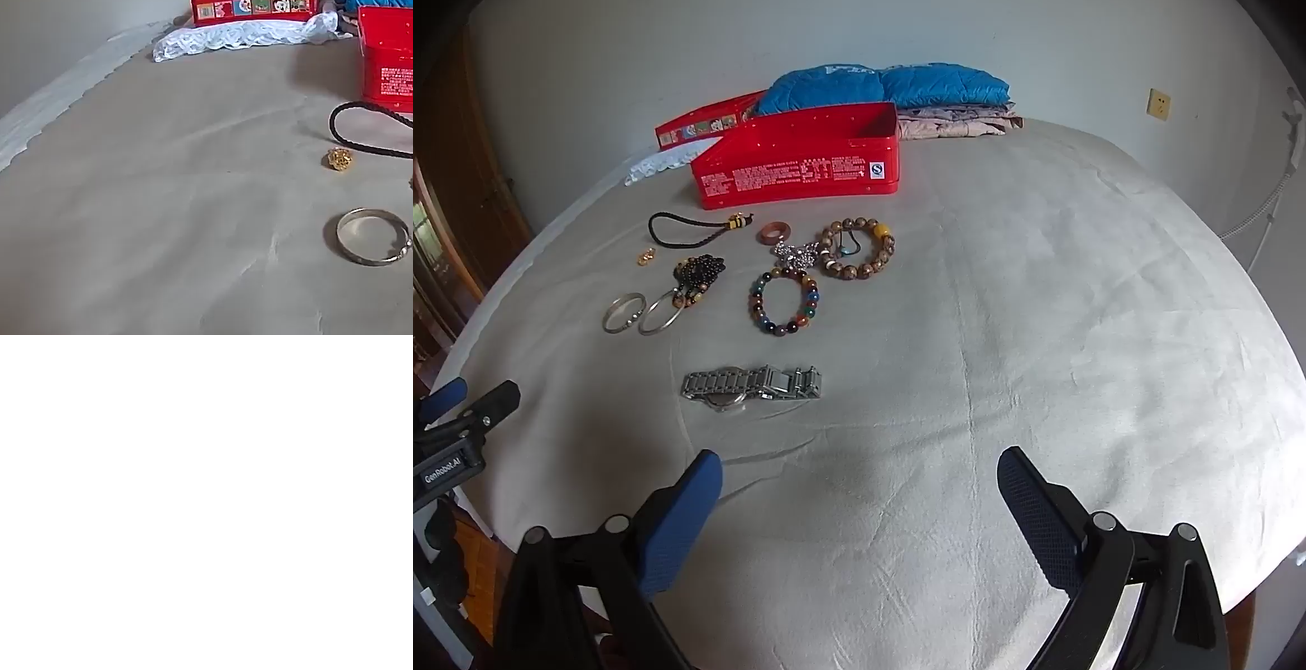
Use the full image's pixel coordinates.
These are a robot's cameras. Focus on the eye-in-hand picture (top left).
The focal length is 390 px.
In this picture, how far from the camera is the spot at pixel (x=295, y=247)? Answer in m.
Around 0.24m.
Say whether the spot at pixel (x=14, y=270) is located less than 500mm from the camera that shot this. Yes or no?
Yes.
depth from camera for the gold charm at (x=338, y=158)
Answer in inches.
Around 12in.
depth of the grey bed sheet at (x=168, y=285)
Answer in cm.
Around 23cm.
